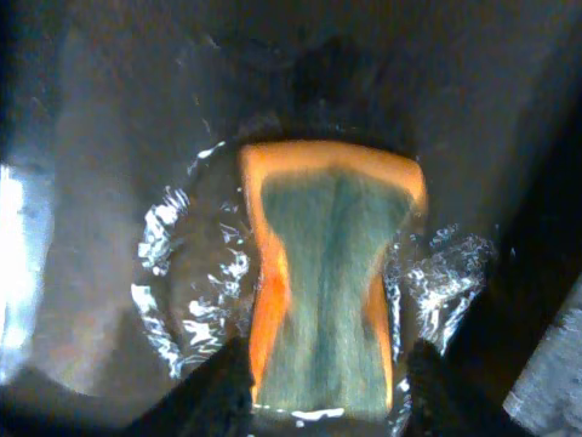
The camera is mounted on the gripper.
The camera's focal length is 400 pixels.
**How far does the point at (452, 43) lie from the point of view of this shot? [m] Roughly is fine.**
0.12 m

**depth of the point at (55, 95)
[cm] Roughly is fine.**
13 cm

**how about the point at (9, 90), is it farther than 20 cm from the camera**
No

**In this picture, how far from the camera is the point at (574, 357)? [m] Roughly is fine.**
0.16 m

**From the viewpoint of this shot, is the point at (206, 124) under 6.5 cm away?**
No

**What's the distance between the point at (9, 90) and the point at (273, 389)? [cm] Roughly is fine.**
13 cm

